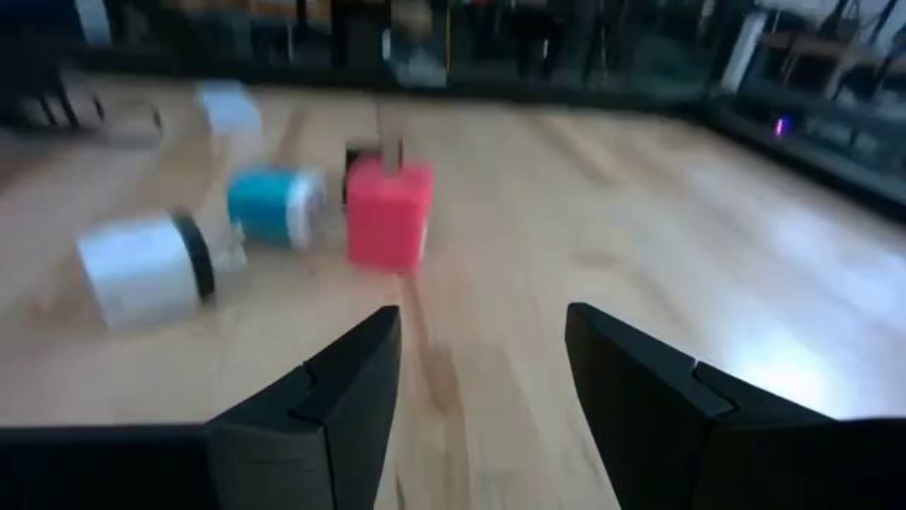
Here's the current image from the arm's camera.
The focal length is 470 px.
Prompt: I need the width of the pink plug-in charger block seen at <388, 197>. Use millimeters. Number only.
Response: 32

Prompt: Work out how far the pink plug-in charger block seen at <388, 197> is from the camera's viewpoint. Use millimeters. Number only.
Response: 180

